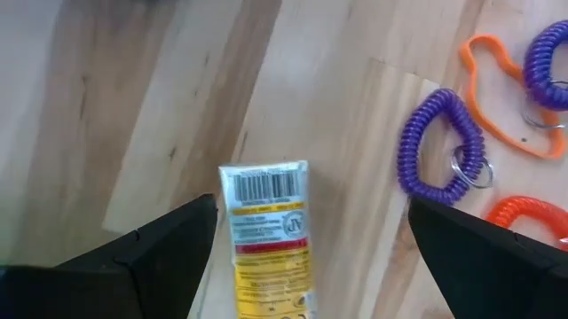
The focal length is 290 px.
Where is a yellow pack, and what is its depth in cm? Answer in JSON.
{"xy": [264, 189], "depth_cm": 11.4}
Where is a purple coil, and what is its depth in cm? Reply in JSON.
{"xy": [547, 93], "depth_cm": 13.3}
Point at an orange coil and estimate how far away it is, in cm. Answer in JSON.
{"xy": [516, 206], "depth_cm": 14.3}
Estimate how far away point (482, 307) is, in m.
0.072
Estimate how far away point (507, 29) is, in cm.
14.6
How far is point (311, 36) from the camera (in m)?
0.133
